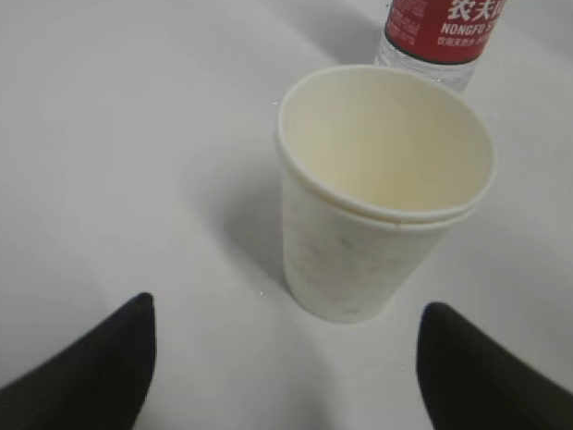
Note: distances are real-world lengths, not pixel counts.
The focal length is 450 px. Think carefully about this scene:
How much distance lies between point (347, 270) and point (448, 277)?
7.7 cm

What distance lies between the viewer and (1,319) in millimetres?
178

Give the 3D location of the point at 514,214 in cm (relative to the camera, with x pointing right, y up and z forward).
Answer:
(12.1, 0.1, 24.5)

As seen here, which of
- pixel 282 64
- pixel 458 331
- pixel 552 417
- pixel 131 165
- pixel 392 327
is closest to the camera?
pixel 552 417

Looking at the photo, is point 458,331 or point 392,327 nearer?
point 458,331

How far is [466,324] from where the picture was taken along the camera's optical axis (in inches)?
4.15

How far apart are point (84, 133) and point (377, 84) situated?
0.17m

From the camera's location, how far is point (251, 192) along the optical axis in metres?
0.24

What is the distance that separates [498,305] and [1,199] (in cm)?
23.4

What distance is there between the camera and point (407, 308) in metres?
0.20

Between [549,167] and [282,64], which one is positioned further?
[282,64]

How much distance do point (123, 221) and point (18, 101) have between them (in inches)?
4.61

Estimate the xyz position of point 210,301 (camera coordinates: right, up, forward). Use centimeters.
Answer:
(-3.2, -3.6, 19.2)

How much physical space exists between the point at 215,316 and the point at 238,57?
0.21 m

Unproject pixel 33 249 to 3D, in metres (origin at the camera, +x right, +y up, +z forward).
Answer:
(-0.110, -0.015, 0.200)

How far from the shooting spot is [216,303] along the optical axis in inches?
7.54

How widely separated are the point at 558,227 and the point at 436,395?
173mm

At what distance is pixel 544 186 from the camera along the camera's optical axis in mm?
262

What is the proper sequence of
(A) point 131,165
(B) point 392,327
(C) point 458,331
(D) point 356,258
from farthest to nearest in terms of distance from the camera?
(A) point 131,165 → (B) point 392,327 → (D) point 356,258 → (C) point 458,331

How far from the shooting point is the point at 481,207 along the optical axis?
245 mm

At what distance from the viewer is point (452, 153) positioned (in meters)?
0.17

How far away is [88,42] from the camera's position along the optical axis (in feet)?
1.04

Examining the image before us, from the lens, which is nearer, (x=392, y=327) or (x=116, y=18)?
(x=392, y=327)
